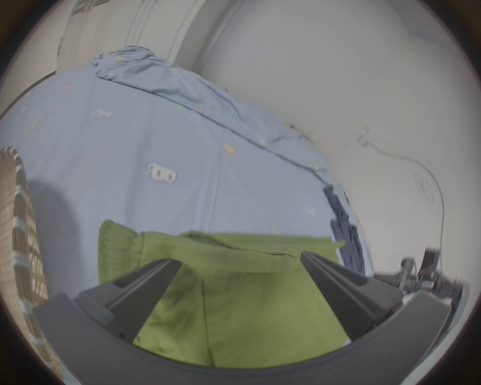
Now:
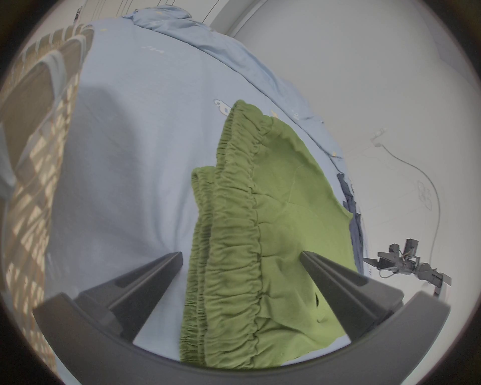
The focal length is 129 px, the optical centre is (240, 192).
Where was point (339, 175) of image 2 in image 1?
[325, 189]
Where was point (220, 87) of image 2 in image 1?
[160, 142]
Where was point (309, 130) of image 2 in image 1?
[281, 151]
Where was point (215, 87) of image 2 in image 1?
[153, 145]
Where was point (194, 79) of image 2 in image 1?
[132, 144]
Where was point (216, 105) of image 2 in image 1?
[148, 171]
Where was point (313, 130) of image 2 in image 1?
[286, 150]
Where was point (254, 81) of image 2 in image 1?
[211, 115]
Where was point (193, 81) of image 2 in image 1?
[129, 148]
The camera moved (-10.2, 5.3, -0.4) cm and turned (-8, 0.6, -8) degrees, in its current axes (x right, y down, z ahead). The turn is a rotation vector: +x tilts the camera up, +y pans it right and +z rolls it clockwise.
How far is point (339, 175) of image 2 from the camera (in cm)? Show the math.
Same point in image 1: (325, 189)
Lens distortion: too large to triangulate
Depth by eye: about 60.1 cm
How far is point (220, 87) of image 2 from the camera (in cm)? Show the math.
Same point in image 1: (160, 142)
Lens distortion: too large to triangulate
Depth by eye: about 20.2 cm
